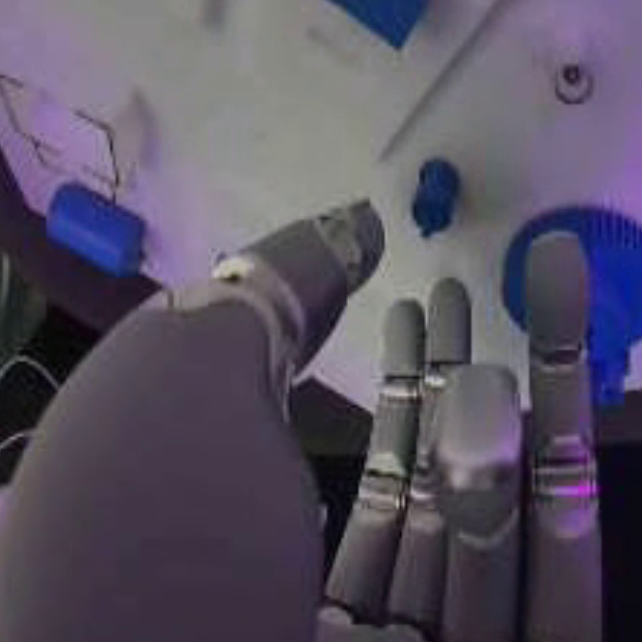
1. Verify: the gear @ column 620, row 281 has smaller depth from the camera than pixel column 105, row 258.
Yep
